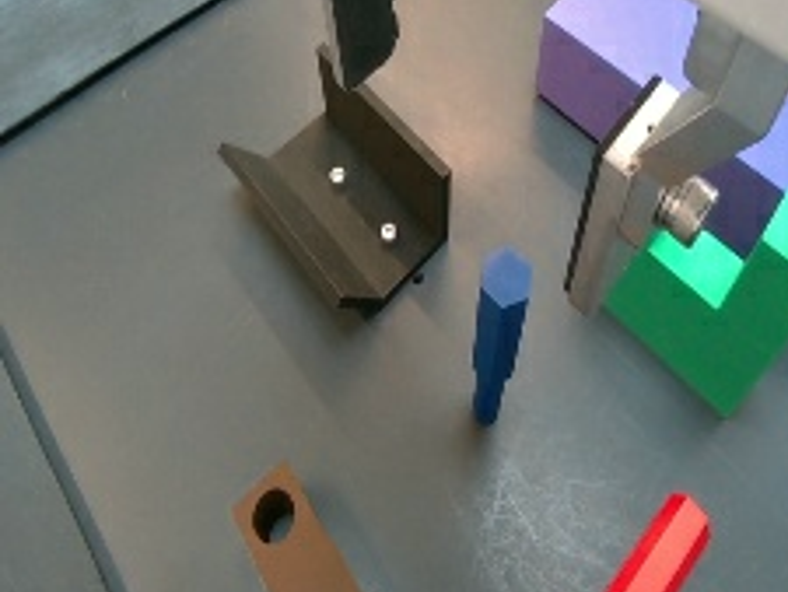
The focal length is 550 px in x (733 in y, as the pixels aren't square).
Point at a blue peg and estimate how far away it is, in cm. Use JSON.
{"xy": [502, 334], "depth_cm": 23.0}
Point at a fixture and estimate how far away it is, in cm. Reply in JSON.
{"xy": [348, 194], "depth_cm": 36.3}
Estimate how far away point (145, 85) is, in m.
0.42
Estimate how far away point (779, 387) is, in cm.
31.0
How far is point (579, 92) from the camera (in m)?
0.38
